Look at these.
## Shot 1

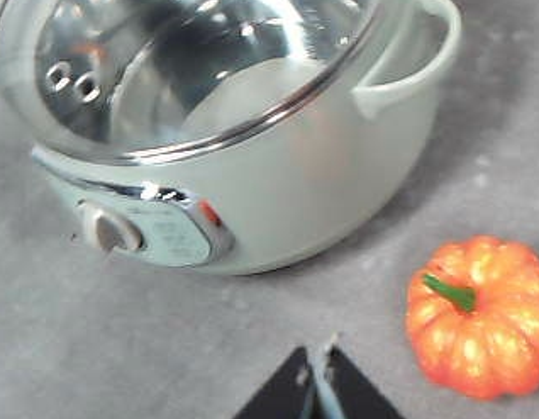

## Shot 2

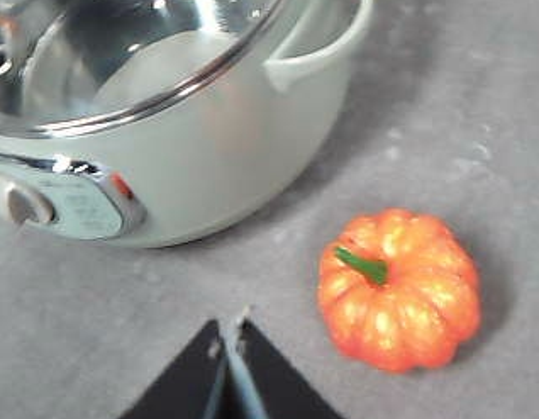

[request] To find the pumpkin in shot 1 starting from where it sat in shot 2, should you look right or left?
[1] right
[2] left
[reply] 1
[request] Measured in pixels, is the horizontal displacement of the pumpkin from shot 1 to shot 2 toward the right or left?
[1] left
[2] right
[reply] 1
